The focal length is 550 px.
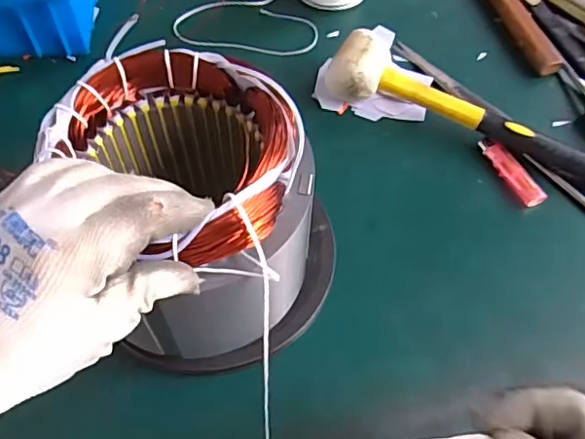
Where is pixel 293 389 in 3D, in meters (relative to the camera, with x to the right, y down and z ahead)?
(0.001, 0.123, 0.389)

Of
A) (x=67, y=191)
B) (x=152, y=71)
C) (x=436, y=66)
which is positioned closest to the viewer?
(x=67, y=191)

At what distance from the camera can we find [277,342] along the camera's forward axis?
15.76 inches

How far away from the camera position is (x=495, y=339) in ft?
1.392

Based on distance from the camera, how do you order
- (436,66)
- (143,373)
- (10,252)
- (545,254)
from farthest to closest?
(436,66) > (545,254) > (143,373) > (10,252)

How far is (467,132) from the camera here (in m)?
0.522

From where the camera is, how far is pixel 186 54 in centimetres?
32.4

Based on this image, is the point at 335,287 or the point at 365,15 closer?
the point at 335,287

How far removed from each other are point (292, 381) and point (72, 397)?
0.150 m

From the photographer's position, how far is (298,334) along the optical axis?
1.339 feet

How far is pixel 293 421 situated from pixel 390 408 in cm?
7.1

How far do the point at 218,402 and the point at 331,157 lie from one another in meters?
0.251

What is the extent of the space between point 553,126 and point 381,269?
9.36 inches

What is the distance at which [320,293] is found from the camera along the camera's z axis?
0.425 meters

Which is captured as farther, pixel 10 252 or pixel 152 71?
pixel 152 71

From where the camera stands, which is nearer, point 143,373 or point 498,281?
point 143,373

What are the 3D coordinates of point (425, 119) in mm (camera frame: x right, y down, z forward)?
(129, -96, 540)

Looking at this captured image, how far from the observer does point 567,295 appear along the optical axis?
0.454 m

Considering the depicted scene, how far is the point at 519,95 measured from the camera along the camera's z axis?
57.0 cm

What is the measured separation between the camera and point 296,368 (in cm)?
39.9

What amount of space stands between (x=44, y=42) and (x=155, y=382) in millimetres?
378

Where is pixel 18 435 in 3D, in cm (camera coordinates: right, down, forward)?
(-17.1, 13.6, 33.6)

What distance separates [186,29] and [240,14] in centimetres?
6.2
